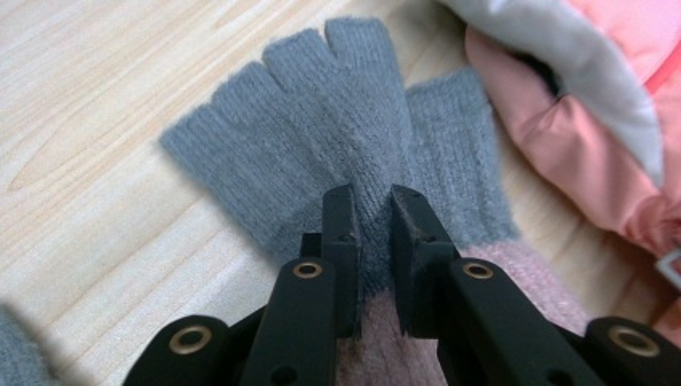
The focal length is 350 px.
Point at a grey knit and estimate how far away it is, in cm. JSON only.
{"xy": [296, 127], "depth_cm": 11.3}
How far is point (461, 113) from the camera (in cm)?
11.7
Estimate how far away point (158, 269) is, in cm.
11.2
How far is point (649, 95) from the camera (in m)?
0.09
